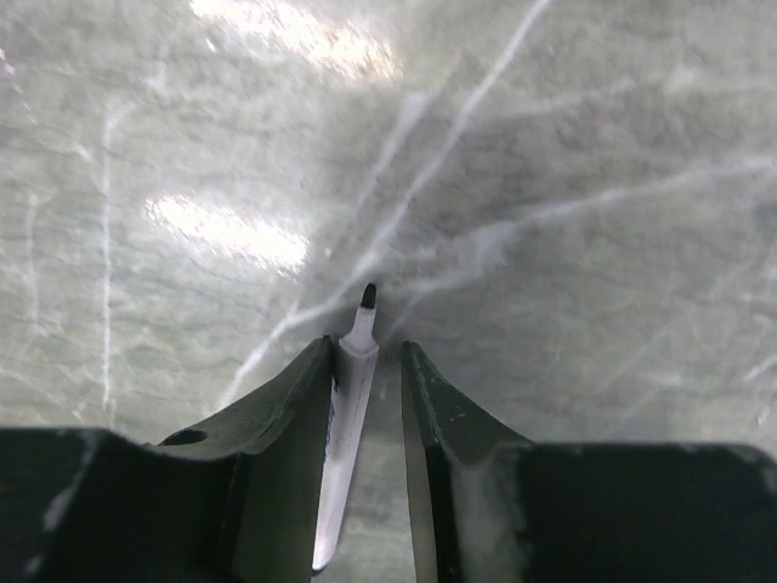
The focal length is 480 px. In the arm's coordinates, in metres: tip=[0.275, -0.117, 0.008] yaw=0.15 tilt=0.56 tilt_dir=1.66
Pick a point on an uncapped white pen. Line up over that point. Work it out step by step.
Uncapped white pen: pixel (346, 425)
Where the gripper would land: (368, 351)
Gap right in the picture ≈ -0.007 m
Gap up in the picture ≈ -0.029 m
Picture right, in the arm's axes = (cos(yaw), sin(yaw)) = (cos(0.15), sin(0.15)) = (0.989, 0.149)
Picture up, in the arm's axes = (-sin(yaw), cos(yaw)) = (-0.149, 0.989)
Move = gap right × picture right + gap up × picture up = -0.007 × (0.989, 0.149) + (-0.029) × (-0.149, 0.989) = (-0.003, -0.030) m
Goal = tip + move = (0.275, -0.117) + (-0.003, -0.030) = (0.272, -0.147) m
Distance to move = √((-0.003)² + (-0.030)²) = 0.030 m
Already lined up (within 0.02 m)? 0.030 ≥ 0.02, so no
